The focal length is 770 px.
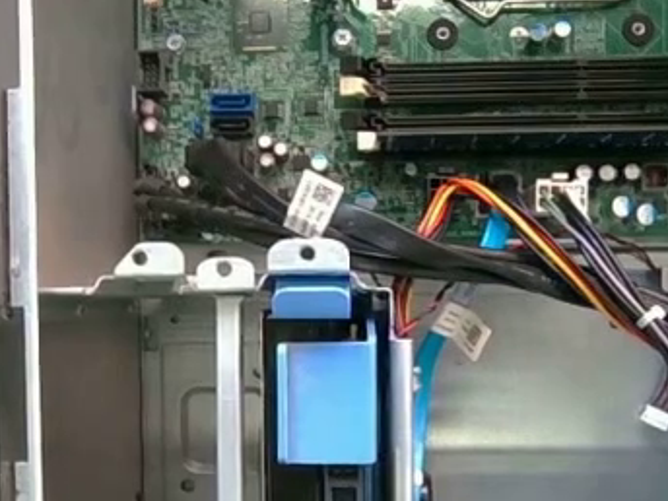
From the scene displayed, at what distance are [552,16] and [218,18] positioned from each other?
12.9cm

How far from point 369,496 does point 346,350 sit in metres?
0.033

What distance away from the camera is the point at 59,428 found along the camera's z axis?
0.222m

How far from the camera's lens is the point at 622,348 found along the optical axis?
0.315 metres

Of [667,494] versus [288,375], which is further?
[667,494]

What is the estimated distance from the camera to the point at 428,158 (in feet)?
0.993

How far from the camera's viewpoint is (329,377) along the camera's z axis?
163 mm

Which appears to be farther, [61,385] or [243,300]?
[61,385]

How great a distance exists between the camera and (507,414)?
0.315 meters

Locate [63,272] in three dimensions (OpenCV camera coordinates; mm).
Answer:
(-82, 7, 232)

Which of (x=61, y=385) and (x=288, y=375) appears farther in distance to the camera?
(x=61, y=385)

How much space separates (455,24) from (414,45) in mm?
18

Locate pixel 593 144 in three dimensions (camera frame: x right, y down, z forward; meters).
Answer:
(0.096, -0.038, 0.292)

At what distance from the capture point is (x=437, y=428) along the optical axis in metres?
0.316

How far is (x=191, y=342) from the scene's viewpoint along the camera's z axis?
31.7 cm

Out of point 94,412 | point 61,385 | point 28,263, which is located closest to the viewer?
point 28,263

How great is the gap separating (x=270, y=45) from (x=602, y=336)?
0.178 meters

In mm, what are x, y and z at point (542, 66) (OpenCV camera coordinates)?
(79, -69, 301)

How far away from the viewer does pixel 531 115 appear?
298 mm

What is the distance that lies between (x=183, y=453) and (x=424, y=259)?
14.3 cm

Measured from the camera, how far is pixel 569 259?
0.247 meters

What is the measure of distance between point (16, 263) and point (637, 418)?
255 millimetres

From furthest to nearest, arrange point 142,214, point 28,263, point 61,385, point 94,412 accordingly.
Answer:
point 142,214
point 94,412
point 61,385
point 28,263
